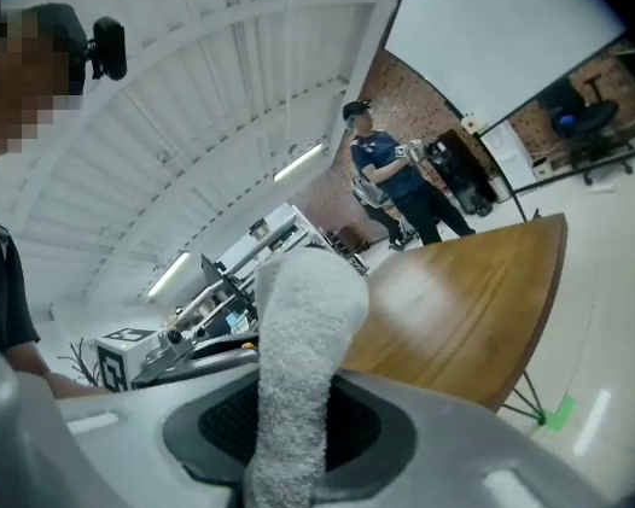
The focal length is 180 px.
The point at column 184, row 235 further away than the point at column 415, row 177?
1. No 2. Yes
Answer: 2
Find the depth of the point at column 219, row 219.
1. 11.7 ft 2. 22.3 ft 3. 42.6 ft 4. 81.2 ft
Answer: 1
Of the point at column 328, row 142 and the point at column 187, row 325, which one is farther from the camera?
1. the point at column 328, row 142 2. the point at column 187, row 325
Answer: 1
Which is at less depth: the point at column 296, row 214 or the point at column 271, row 395?
1. the point at column 296, row 214 2. the point at column 271, row 395
Answer: 2
How far from the point at column 328, row 142 is the point at column 296, row 214?
1. 54.6 ft 2. 13.7 ft 3. 6.8 ft 4. 27.3 ft
Answer: 3
Could you work out the distance between the point at column 219, row 219 and the point at column 187, row 325?
1. 4.1 ft 2. 8.2 ft 3. 16.7 ft
Answer: 2
